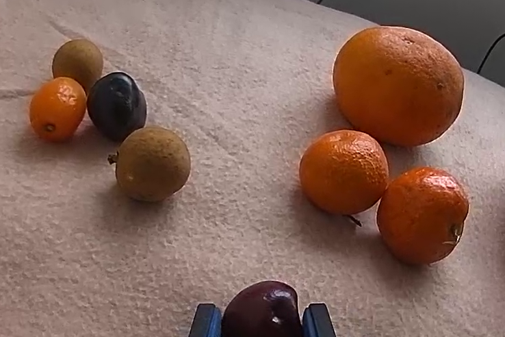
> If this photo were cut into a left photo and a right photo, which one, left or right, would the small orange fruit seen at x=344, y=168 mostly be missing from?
Left
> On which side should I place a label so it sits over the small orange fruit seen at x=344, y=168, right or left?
Right
